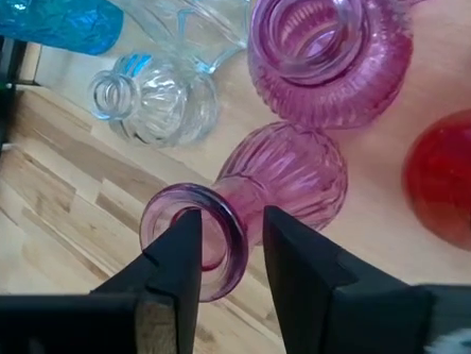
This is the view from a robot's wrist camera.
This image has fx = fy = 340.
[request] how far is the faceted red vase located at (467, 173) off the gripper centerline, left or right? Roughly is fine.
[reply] Maybe 10 cm right.
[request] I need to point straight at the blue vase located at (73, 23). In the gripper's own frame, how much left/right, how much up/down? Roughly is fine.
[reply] You'd move 10 cm left and 6 cm up.
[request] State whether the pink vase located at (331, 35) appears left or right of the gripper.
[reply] Right!
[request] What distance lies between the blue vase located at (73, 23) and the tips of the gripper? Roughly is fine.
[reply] Looks like 20 cm.
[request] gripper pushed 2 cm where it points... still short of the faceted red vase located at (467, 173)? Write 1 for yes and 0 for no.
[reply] 1
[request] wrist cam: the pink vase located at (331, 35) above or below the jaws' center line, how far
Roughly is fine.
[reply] That's 6 cm up, gripper frame.
